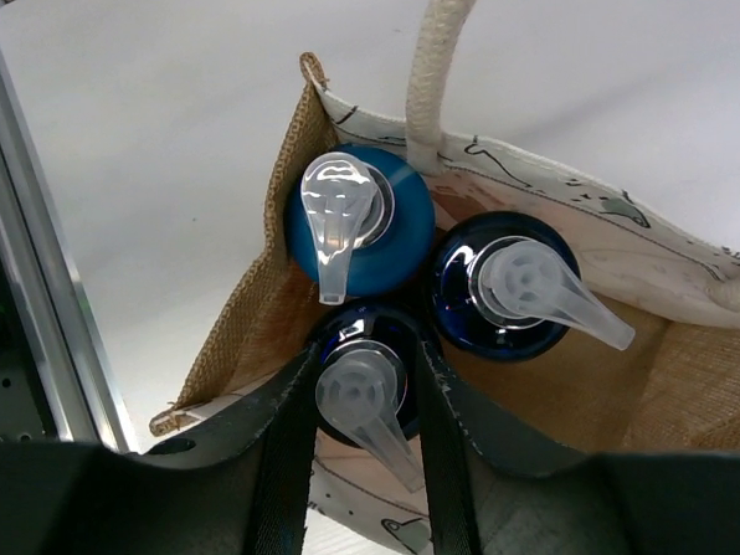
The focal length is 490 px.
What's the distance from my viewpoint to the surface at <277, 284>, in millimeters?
177 millimeters
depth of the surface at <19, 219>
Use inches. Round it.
14 inches
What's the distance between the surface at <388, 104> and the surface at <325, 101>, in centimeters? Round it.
17 centimeters
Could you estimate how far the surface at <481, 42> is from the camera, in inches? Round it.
12 inches
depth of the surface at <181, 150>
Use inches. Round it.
13 inches
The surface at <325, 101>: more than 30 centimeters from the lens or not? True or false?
false
